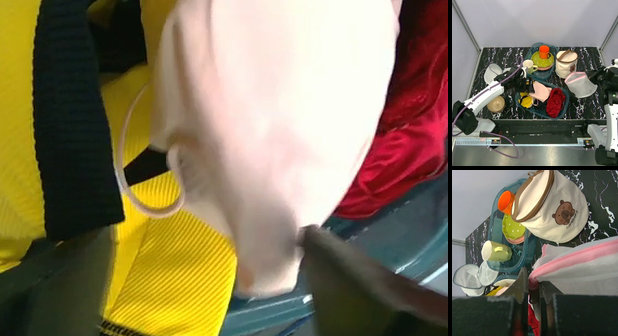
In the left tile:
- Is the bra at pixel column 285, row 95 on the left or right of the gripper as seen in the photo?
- Right
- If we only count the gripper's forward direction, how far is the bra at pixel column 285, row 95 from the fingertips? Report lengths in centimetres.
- ~2.2 cm
